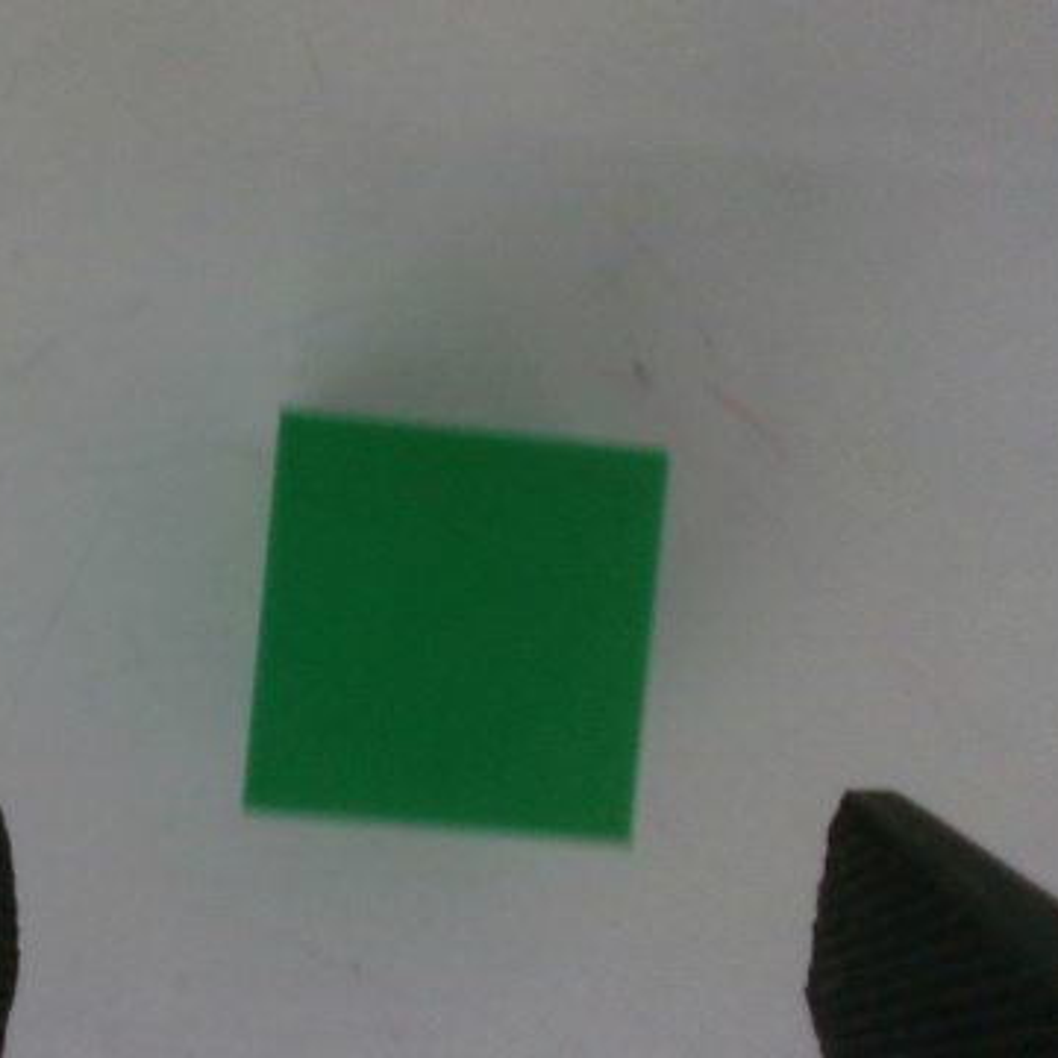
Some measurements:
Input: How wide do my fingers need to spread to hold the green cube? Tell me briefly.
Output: Around 53 mm across.
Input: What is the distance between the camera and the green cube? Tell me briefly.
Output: I'd say 167 mm.
